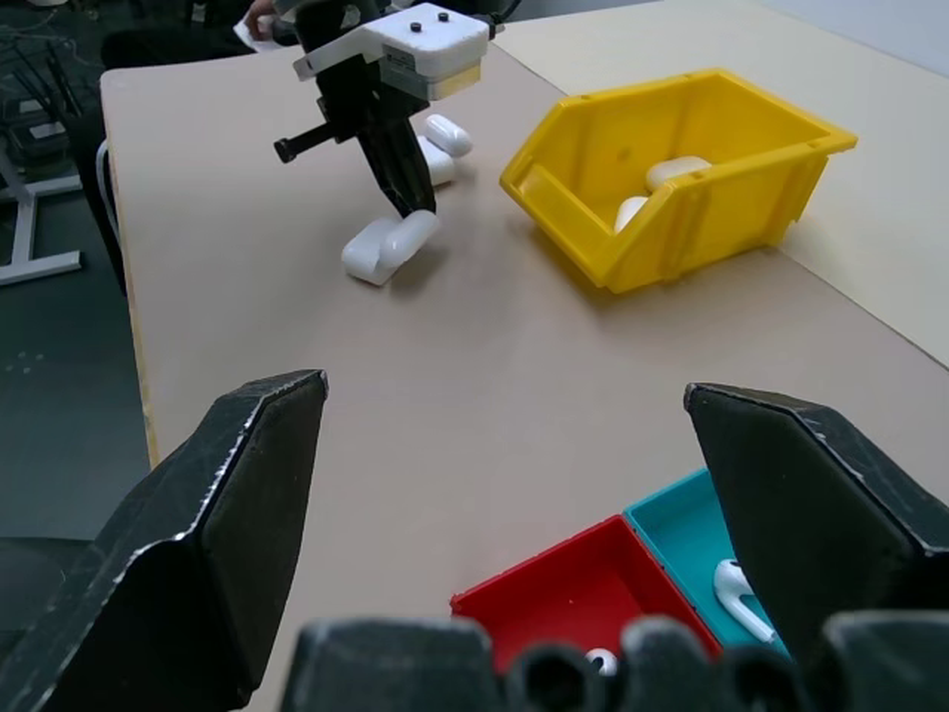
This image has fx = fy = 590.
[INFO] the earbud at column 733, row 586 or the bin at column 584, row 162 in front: The earbud
